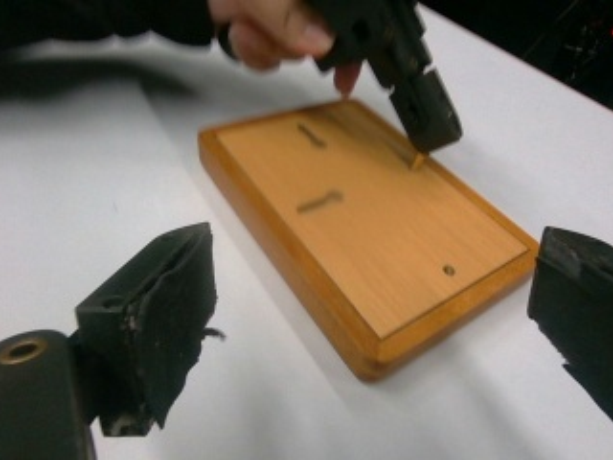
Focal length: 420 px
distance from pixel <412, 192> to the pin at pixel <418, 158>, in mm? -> Approx. 29 mm.
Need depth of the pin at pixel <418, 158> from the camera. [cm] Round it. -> Approx. 25 cm.
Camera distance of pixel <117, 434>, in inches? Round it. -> Approx. 3 in.
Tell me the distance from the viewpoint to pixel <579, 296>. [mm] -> Approx. 77 mm.
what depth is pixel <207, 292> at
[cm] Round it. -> Approx. 9 cm.
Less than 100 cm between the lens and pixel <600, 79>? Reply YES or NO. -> NO.
